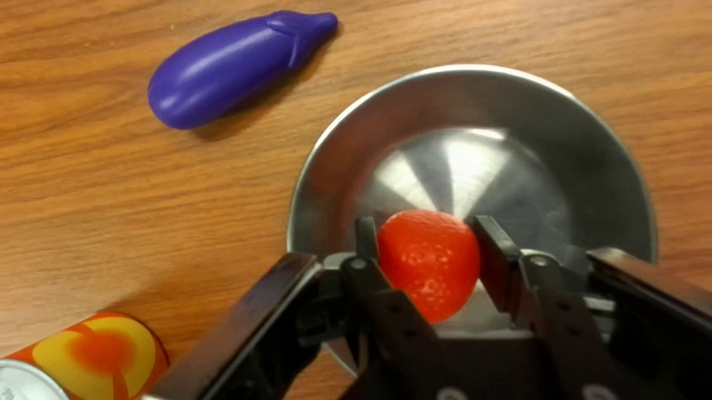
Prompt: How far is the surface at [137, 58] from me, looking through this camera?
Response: 205 millimeters.

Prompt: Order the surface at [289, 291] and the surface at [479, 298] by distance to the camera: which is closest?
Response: The surface at [289, 291].

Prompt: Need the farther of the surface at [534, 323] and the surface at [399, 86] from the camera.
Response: The surface at [399, 86].

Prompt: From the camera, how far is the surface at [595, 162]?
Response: 158 millimeters.

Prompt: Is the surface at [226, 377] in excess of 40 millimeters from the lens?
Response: Yes.

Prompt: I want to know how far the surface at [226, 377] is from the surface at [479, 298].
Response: 140 millimeters.

